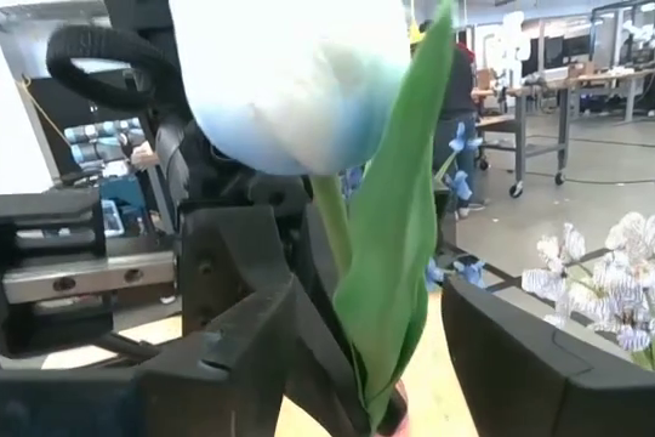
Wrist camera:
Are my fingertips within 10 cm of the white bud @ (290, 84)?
Yes
